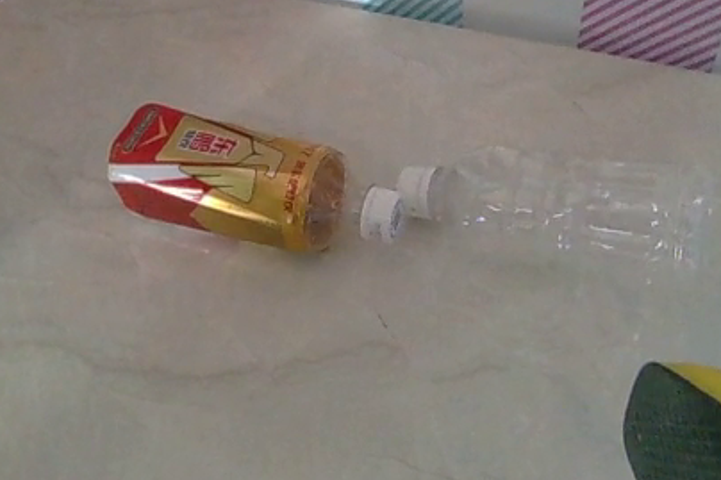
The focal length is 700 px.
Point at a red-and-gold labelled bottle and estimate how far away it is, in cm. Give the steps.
Pixel: (223, 179)
Endpoints: (110, 150), (401, 222)
Size in the image = √((401 − 110)² + (222 − 150)²) = 300 px
Physical size ≈ 18.4 cm
Depth = focal length × physical size ÷ size in the image = 700 × 18.4 ÷ 300 = 42.9 cm
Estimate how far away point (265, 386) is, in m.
0.383
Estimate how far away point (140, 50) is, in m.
0.615
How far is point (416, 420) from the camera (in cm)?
35.4
